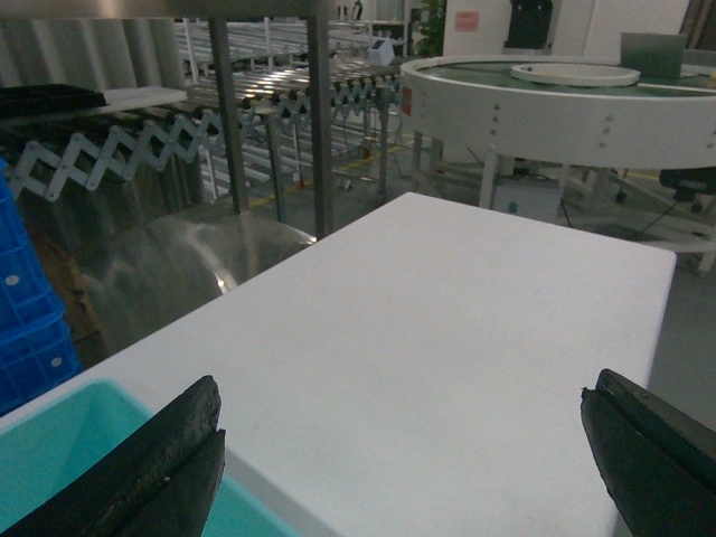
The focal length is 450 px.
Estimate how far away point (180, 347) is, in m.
0.518
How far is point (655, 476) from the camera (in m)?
0.080
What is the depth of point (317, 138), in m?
1.171
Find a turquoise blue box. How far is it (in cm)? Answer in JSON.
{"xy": [62, 448], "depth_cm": 31.4}
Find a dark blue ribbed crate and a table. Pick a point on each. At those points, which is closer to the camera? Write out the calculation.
Dark blue ribbed crate: at (29, 324), depth ≈ 47.7 cm
Table: at (448, 324), depth ≈ 56.2 cm
Depths: 47.7 < 56.2
Answer: dark blue ribbed crate
